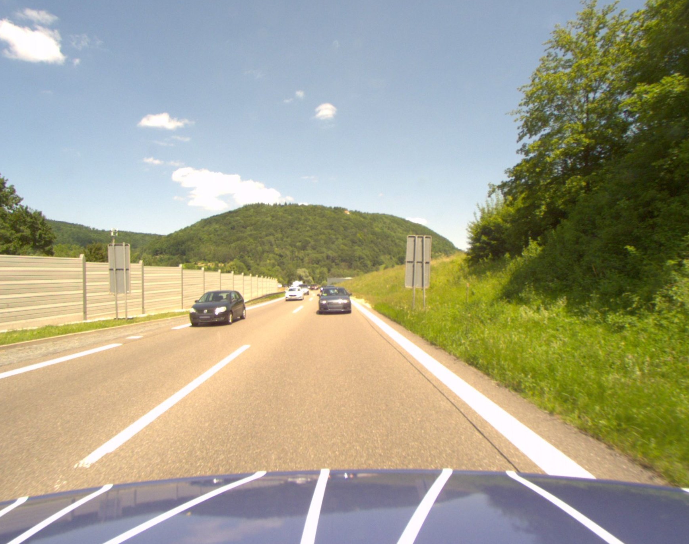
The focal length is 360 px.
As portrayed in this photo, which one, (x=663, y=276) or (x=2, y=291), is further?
(x=2, y=291)

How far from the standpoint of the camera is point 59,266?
47.7 feet

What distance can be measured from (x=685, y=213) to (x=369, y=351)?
7.89 metres

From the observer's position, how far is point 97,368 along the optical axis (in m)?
7.43

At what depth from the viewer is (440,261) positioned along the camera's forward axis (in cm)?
4383

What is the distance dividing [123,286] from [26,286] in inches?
133

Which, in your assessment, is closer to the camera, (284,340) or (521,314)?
(284,340)

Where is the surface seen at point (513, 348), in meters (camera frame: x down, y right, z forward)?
(1.72, 3.74, 8.25)

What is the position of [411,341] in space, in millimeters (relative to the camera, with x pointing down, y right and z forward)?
(1950, 1836, 10140)

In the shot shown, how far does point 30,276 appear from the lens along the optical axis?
13257 mm

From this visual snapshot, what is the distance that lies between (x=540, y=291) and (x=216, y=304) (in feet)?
41.0

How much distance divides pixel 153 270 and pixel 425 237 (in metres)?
15.5

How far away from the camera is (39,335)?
11.8 meters

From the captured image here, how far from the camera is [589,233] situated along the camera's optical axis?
13365 mm

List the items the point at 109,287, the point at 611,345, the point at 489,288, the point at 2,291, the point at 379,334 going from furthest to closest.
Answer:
1. the point at 489,288
2. the point at 109,287
3. the point at 2,291
4. the point at 379,334
5. the point at 611,345

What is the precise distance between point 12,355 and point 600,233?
17810 mm

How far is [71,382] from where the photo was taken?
20.8 ft

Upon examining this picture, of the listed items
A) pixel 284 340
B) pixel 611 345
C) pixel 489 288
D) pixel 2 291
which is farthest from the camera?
pixel 489 288

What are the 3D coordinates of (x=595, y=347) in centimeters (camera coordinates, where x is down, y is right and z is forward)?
(153, 501, 752)

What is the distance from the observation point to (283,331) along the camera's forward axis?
508 inches

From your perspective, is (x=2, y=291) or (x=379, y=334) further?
(x=2, y=291)

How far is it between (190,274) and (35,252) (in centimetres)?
2791

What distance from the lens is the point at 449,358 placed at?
771 centimetres
